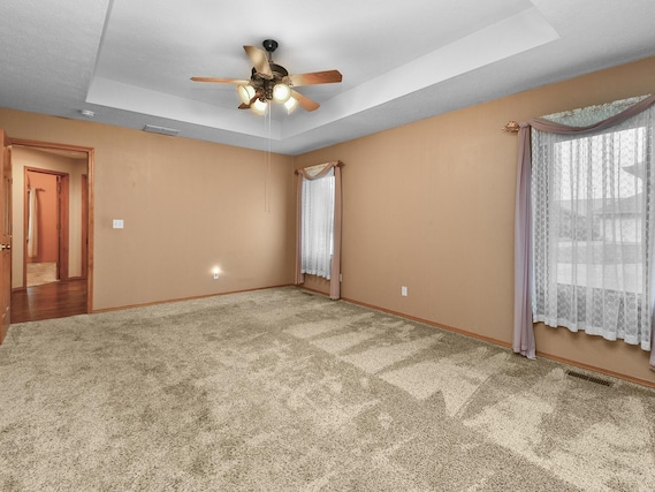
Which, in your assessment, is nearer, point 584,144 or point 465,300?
point 584,144

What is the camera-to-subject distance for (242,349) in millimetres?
3160

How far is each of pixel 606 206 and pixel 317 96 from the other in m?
3.12

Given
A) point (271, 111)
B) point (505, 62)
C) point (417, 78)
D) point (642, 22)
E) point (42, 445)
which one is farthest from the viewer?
point (271, 111)

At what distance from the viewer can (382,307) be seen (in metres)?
4.72

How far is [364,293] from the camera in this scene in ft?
16.4

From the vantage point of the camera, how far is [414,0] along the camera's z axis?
2.44 meters

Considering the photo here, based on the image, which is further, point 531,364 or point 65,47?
point 531,364

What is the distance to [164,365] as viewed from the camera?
2745 millimetres

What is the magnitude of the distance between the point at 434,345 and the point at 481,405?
3.74 feet

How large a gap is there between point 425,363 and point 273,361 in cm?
131

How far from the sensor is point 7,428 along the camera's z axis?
184 centimetres

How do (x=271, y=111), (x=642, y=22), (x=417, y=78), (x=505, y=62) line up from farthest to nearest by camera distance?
1. (x=271, y=111)
2. (x=417, y=78)
3. (x=505, y=62)
4. (x=642, y=22)

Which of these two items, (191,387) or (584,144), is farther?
(584,144)

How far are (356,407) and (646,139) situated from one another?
113 inches

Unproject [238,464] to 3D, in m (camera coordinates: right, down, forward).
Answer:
(-0.44, 1.07, 1.64)

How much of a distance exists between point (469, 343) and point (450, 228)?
4.14 ft

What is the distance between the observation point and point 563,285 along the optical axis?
3.05 m

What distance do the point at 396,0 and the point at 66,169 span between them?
685 cm

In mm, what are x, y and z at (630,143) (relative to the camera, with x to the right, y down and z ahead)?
(2302, -781, 2695)

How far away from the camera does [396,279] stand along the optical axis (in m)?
4.54

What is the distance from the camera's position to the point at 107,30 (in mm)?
2717

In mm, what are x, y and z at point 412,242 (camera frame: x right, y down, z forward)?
(1066, -43, 4329)
